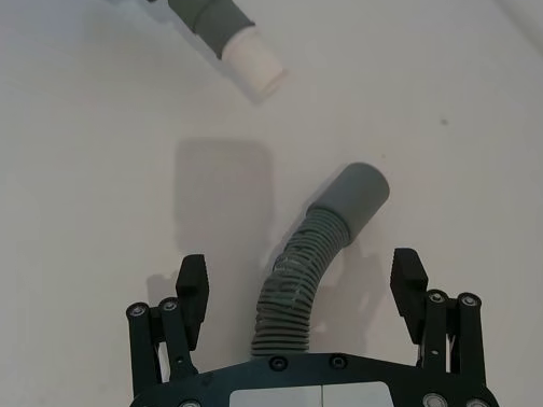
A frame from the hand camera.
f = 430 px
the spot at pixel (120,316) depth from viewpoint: 17.7 cm
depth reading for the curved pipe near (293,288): 17.7 cm
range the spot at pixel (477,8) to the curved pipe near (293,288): 28.5 cm
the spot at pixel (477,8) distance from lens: 32.9 cm
